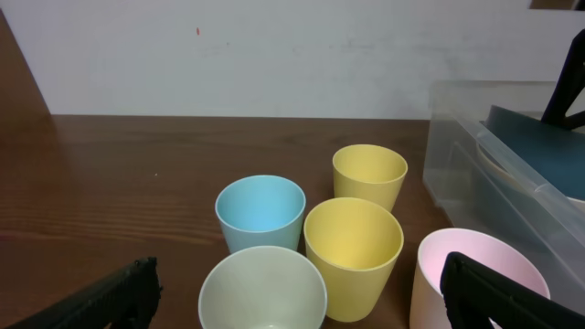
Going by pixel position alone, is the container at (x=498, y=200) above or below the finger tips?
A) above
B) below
A

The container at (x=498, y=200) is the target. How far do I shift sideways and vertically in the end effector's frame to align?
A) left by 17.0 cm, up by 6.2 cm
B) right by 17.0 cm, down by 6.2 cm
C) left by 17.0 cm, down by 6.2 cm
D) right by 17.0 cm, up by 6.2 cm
B

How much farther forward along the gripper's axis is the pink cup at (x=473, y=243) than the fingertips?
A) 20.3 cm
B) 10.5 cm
B

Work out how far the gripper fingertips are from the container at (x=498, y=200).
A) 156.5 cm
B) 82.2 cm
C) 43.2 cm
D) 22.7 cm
D

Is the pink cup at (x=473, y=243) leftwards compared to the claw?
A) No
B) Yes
A

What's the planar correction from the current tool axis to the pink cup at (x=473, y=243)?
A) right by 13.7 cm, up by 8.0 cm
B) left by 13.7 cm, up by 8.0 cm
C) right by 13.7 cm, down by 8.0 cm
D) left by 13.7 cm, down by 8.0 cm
C

